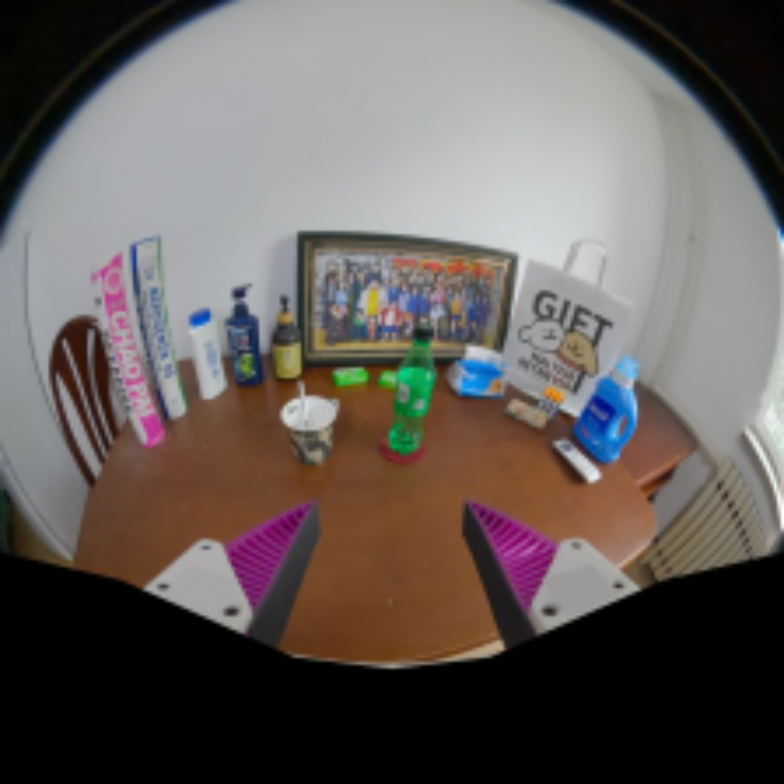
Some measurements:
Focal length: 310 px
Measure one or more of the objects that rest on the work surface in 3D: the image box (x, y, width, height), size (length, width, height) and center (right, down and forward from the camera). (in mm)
1. patterned cup: [280, 396, 60, 70]; [100, 94, 93]; [-141, 73, 532] mm

